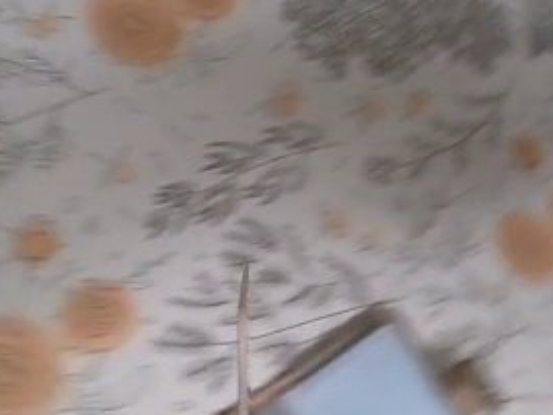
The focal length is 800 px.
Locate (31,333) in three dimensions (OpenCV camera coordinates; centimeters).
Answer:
(-9.3, 4.8, 29.7)

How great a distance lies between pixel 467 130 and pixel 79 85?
0.200 m

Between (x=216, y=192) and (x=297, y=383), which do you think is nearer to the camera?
(x=297, y=383)

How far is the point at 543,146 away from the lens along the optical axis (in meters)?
0.443

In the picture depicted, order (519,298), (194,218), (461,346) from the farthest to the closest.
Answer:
1. (519,298)
2. (461,346)
3. (194,218)

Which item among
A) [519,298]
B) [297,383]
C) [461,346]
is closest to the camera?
[297,383]

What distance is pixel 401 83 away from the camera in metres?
0.422

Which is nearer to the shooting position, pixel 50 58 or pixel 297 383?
pixel 297 383

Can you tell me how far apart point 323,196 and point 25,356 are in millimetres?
155

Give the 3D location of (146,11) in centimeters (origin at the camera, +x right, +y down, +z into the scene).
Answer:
(-6.1, -9.1, 38.1)

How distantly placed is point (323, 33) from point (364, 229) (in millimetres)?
107

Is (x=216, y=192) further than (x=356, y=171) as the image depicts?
No

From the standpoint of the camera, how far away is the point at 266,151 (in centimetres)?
37.3

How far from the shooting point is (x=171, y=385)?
1.013ft

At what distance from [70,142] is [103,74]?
39mm

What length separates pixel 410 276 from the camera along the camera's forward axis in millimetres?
375

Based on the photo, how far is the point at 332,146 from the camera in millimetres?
389

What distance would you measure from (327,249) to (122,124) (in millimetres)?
106

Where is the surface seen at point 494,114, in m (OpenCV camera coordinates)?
(0.115, -0.049, 0.439)

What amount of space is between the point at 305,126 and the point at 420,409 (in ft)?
0.466

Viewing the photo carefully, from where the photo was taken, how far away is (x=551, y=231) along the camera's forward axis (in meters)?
0.420

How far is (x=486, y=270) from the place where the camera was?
393 mm

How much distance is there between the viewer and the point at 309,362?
33.6 cm
